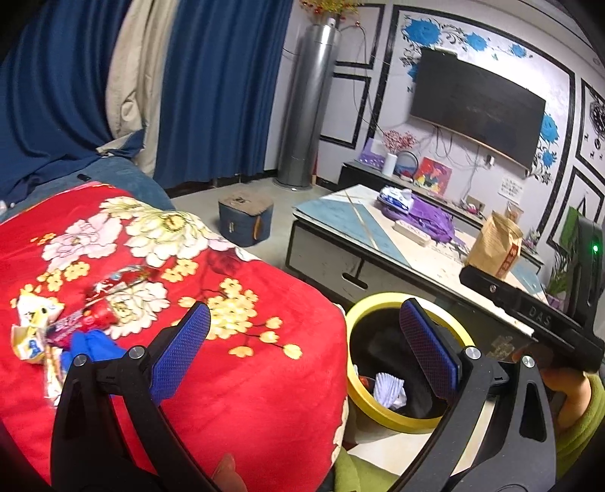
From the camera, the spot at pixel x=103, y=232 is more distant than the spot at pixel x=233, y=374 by 0.121 m.
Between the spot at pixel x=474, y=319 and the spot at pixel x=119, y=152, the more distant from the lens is the spot at pixel x=119, y=152.
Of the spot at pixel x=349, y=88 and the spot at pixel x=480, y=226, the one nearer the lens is the spot at pixel x=480, y=226.
